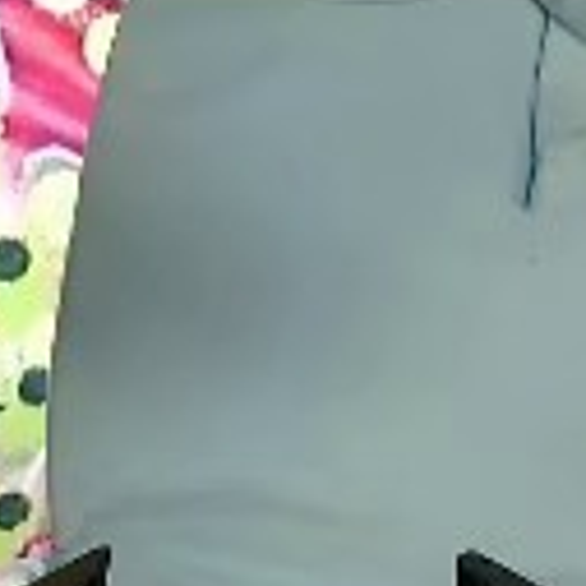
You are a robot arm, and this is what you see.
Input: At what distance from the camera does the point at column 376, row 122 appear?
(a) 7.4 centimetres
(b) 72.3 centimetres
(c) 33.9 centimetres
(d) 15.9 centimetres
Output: c
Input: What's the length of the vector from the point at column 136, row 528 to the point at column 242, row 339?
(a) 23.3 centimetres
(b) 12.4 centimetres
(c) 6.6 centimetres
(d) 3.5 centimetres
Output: c
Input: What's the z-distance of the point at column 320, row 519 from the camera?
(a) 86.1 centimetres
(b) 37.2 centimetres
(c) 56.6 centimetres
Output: b
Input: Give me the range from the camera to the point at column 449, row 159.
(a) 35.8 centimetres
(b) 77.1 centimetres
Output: a
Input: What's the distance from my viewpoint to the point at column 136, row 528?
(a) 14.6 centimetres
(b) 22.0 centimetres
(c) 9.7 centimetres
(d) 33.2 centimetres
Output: d
